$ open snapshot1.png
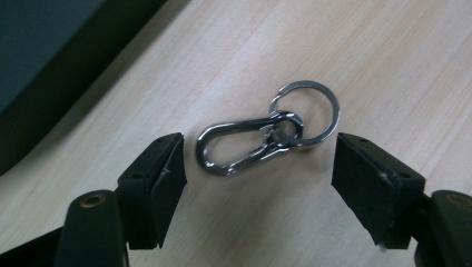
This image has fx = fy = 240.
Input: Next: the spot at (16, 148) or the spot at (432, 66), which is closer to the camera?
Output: the spot at (16, 148)
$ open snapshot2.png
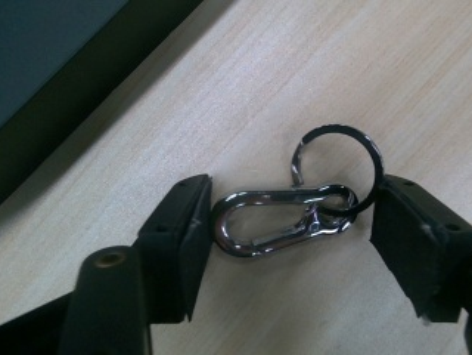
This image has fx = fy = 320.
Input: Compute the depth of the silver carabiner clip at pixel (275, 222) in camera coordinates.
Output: about 11.1 centimeters
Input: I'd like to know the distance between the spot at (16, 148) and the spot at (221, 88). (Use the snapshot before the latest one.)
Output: about 8.9 centimeters
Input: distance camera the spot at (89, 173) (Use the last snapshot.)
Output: about 11.2 centimeters
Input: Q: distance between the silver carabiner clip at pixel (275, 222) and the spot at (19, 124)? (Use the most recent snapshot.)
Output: about 7.9 centimeters
